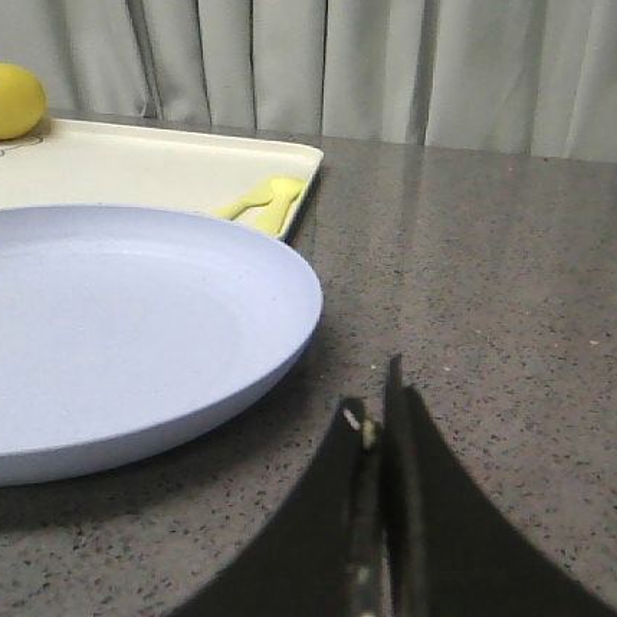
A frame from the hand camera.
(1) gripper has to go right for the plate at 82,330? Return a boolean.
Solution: False
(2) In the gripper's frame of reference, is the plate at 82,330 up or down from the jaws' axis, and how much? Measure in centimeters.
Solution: 7.9 cm down
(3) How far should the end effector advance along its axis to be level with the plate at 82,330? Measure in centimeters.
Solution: Around 20.2 cm
